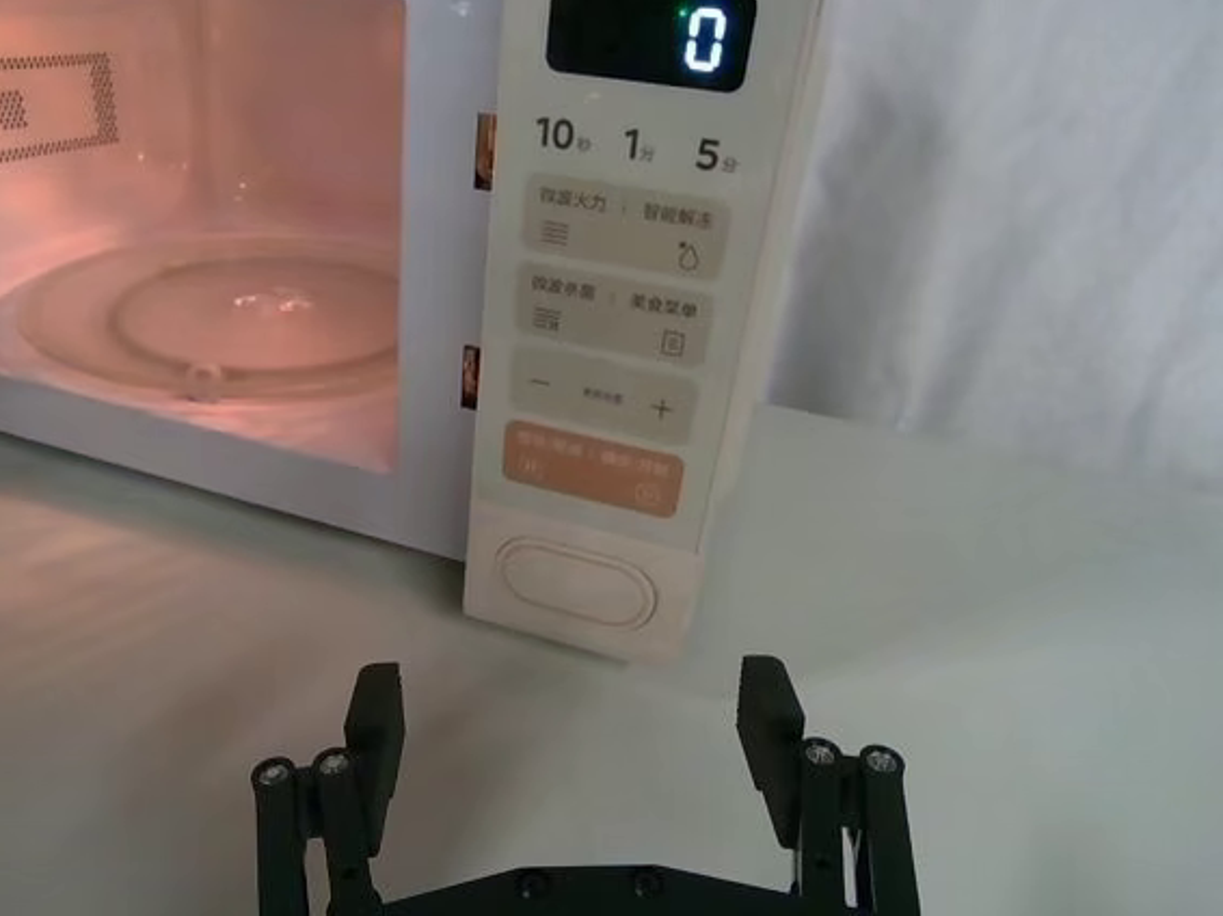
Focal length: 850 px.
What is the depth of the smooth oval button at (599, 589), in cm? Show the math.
Actual span ≈ 5.6 cm
Edges: (497, 564), (655, 603)
Span in pixels = √((655 - 497)² + (603 - 564)²) = 163 px
Distance from the camera = focal length × actual span / span in pixels = 850 × 5.6 / 163 = 29.2 cm
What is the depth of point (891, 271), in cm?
56.5
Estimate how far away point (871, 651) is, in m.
0.337
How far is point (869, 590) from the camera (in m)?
0.373
